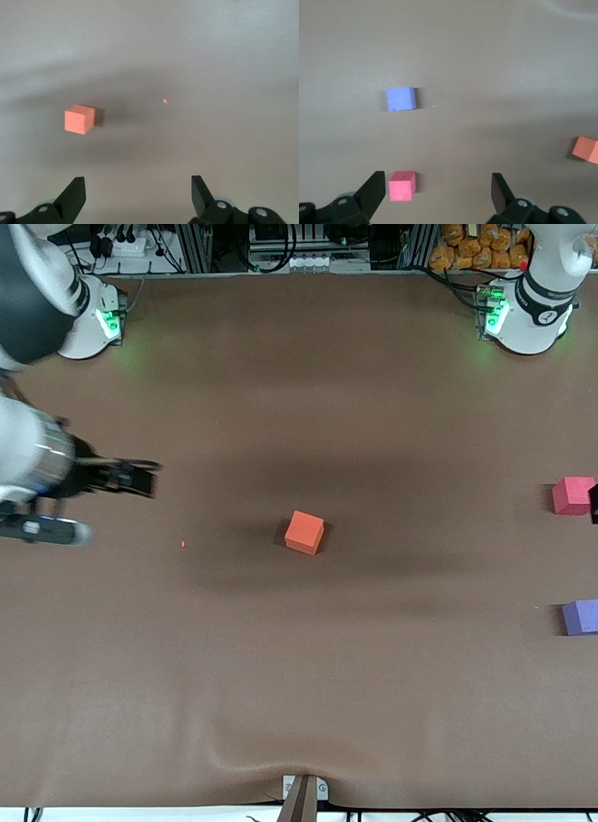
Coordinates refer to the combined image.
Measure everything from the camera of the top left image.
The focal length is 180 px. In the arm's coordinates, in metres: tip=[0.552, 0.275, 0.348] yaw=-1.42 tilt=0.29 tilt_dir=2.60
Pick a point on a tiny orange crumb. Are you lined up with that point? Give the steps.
Tiny orange crumb: at (165, 100)
Where the gripper would land: (169, 91)
Gap right in the picture ~ -0.012 m
Gap up in the picture ~ -0.026 m
Picture right, in the arm's axes = (cos(yaw), sin(yaw)) = (cos(-1.42), sin(-1.42)) = (0.150, -0.989)
Picture up, in the arm's axes = (-sin(yaw), cos(yaw)) = (0.989, 0.150)
Move = gap right * picture right + gap up * picture up = -0.012 * (0.150, -0.989) + (-0.026) * (0.989, 0.150) = (-0.028, 0.008) m
New position = tip + move = (0.552, 0.275) + (-0.028, 0.008) = (0.524, 0.283) m
Distance to move = sqrt((-0.028)**2 + 0.008**2) = 0.029 m
Lined up (within 0.02 m)? 0.029 >= 0.02, so no
